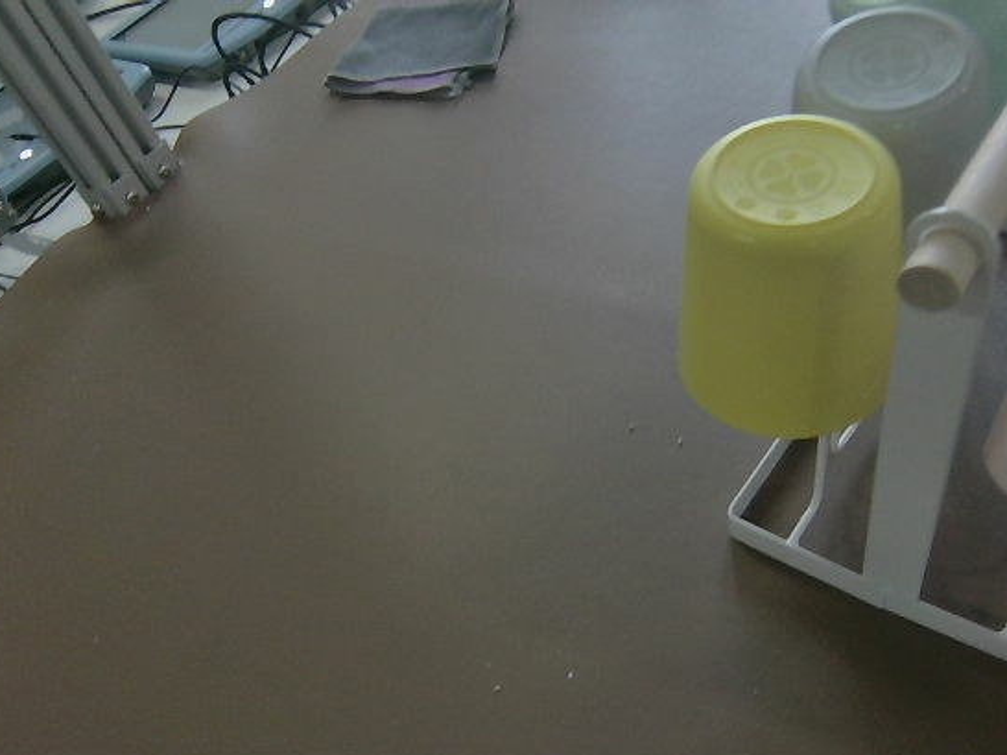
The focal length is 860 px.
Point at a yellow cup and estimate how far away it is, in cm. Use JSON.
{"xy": [790, 274], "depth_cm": 22.0}
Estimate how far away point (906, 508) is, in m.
0.258
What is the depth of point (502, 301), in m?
0.470
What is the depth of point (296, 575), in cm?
38.5
